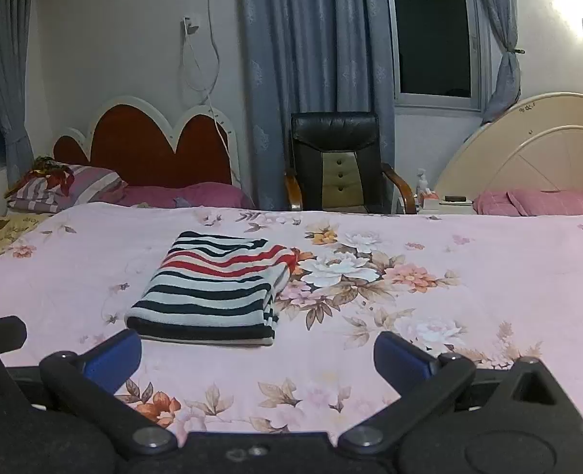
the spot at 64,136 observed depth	201 cm.
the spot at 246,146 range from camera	193 cm.
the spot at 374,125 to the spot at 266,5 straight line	84 cm.
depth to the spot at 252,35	164 cm.
